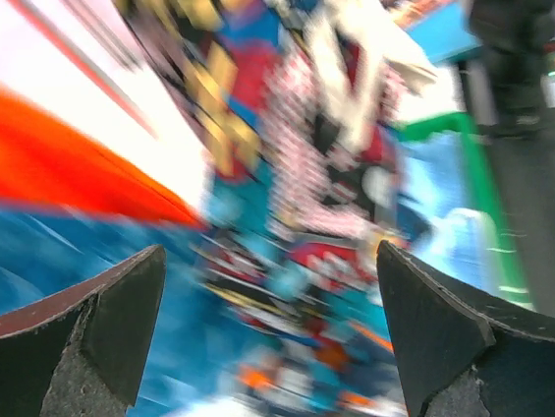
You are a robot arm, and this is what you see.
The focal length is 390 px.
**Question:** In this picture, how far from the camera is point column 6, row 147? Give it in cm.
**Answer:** Estimated at 28.5 cm.

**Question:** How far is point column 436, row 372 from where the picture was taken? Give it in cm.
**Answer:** Approximately 9.5 cm.

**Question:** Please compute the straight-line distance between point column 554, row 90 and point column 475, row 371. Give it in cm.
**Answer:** Approximately 54.5 cm.

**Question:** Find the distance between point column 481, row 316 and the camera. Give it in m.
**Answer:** About 0.079 m.

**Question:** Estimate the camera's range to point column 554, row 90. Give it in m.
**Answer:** Approximately 0.484 m.

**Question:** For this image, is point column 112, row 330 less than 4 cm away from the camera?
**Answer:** Nope.

